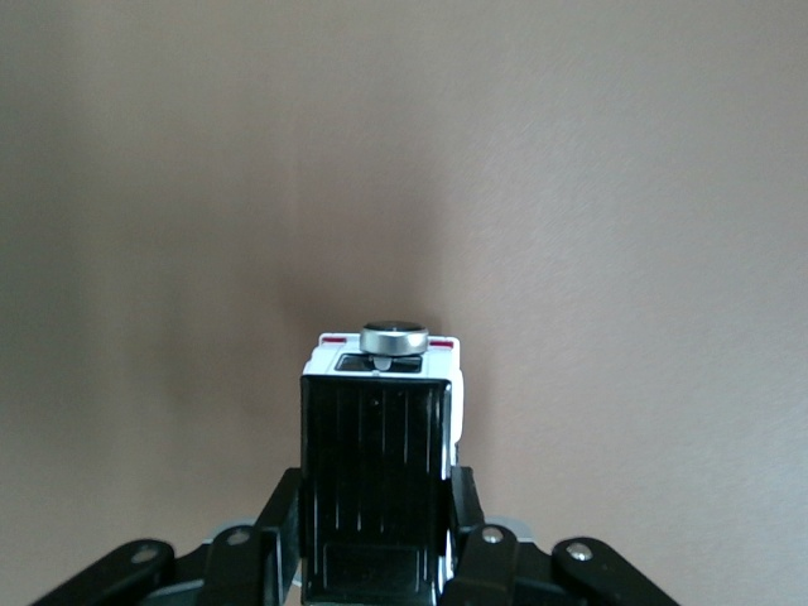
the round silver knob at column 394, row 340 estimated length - 0.8in
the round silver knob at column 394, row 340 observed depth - 5.5in
